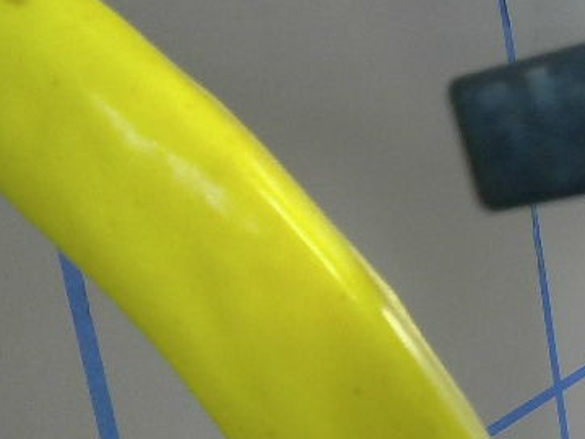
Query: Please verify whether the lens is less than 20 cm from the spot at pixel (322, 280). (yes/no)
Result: yes
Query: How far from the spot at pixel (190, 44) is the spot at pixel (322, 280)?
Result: About 36.2 cm apart.
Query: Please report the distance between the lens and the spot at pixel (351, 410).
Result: I'd say 11.4 cm.
